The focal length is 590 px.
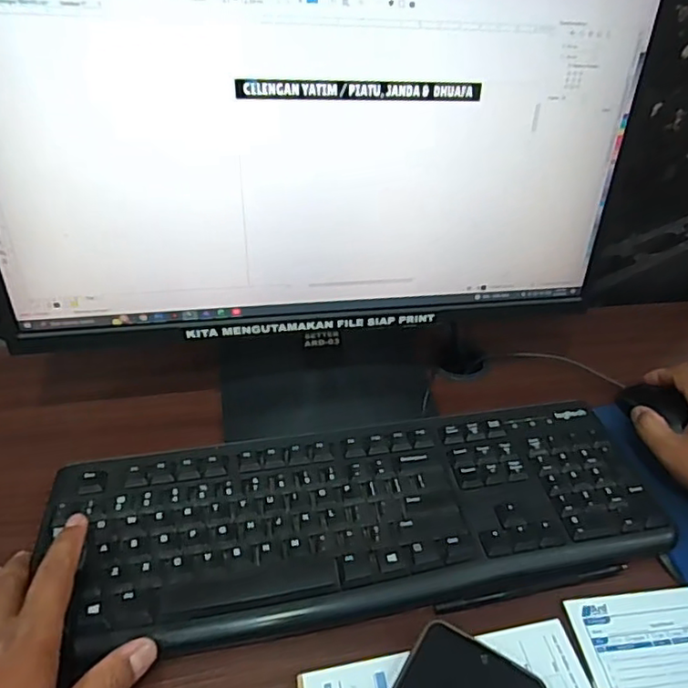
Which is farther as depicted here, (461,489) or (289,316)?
(289,316)

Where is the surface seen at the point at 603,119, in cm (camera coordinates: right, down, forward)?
(20.4, -17.6, 44.1)

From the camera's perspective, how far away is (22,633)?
0.33 meters

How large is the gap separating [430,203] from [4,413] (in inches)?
16.46

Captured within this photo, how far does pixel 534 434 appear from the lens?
0.49 m

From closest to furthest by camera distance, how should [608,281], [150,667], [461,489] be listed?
[150,667] → [461,489] → [608,281]

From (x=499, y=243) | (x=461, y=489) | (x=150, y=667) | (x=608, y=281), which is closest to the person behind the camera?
(x=150, y=667)

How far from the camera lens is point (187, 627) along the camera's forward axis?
1.226 ft

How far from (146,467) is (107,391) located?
137 mm

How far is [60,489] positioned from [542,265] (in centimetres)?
42.8

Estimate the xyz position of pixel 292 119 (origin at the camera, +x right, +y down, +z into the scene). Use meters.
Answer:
(-0.037, -0.160, 0.413)

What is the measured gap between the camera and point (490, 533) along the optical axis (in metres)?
0.42

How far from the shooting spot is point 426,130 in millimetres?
432

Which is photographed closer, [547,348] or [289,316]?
[289,316]

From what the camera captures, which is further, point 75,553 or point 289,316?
point 289,316

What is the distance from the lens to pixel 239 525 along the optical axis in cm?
42.1

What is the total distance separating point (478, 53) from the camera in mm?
403

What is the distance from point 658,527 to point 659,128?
0.42 m

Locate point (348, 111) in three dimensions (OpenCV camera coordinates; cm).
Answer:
(0.4, -16.8, 41.7)

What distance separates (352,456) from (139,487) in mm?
158

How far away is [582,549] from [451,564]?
0.311 ft

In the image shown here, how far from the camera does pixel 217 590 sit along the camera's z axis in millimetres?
387

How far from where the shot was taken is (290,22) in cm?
37.4
